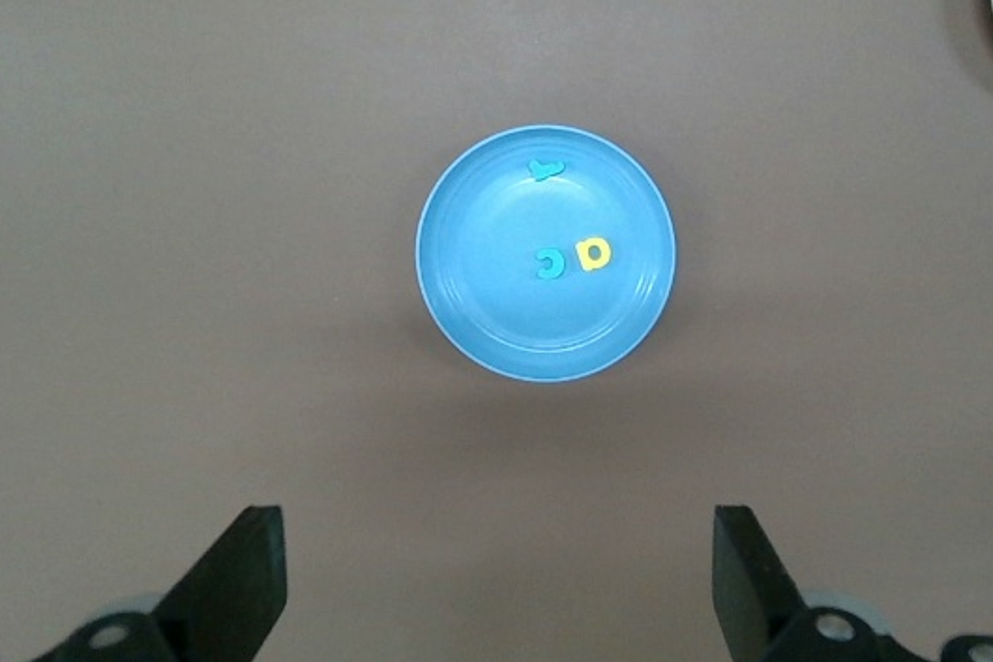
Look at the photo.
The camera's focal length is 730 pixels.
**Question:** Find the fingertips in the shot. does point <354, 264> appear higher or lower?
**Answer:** higher

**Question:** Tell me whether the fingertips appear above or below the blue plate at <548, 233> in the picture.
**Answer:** below

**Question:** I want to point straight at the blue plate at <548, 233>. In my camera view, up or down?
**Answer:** up

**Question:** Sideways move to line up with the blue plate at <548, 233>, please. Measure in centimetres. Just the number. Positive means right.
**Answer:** 1.0

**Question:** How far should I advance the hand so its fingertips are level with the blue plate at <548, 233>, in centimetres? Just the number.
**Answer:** 40.9

